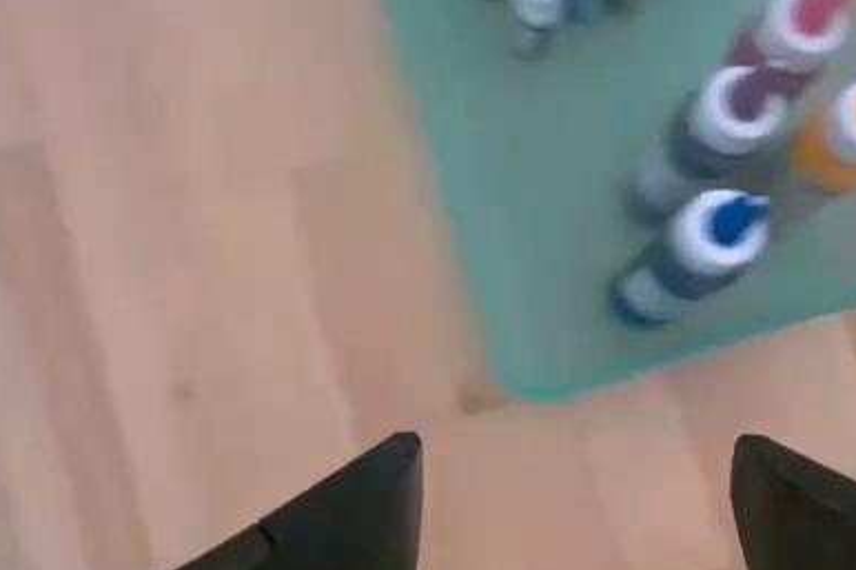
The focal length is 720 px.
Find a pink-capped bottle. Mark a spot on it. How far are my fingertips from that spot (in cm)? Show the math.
Where the fingertips would meet: pixel (589, 481), depth: about 10.9 cm
Pink-capped bottle: pixel (790, 38), depth: about 25.2 cm
Forward = object depth - fingertip depth = 25.2 - 10.9 = 14.3 cm
Right of the fingertips: about 8.5 cm
Down from the fingertips: about -13.1 cm
Total distance = sqrt(forward^2 + right^2 + down^2) = sqrt(14.3^2 + 8.5^2 + (-13.1)^2) = 21.2 cm
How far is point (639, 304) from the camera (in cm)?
30.5
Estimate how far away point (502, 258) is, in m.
0.330
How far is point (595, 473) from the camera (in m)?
0.322
